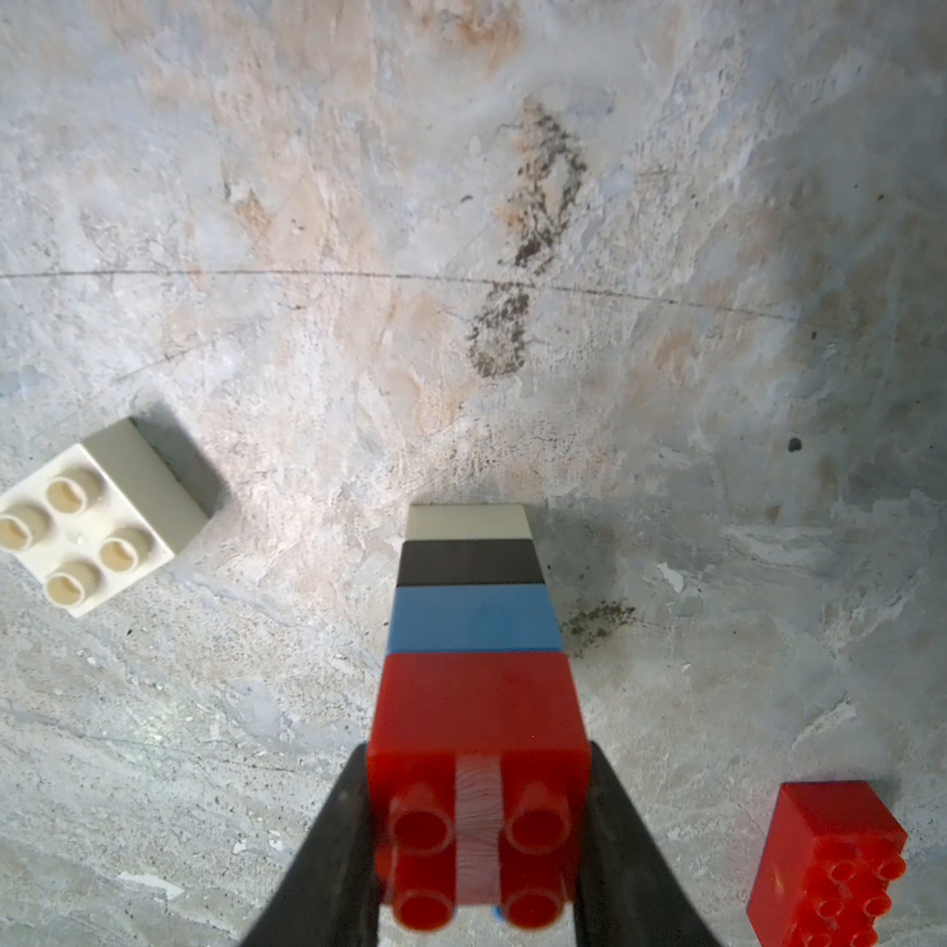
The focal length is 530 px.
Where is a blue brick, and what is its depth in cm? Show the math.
Location: (440, 616)
Endpoints: (391, 619), (556, 617)
Apparent size = √((556 - 391)² + (619 - 617)²) = 165 px
Real size ≈ 3.1 cm
Distance = focal length × real size / apparent size = 530 × 3.1 / 165 = 10.0 cm
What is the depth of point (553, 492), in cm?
14.8
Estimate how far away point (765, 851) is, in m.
0.20
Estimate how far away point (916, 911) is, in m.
0.22
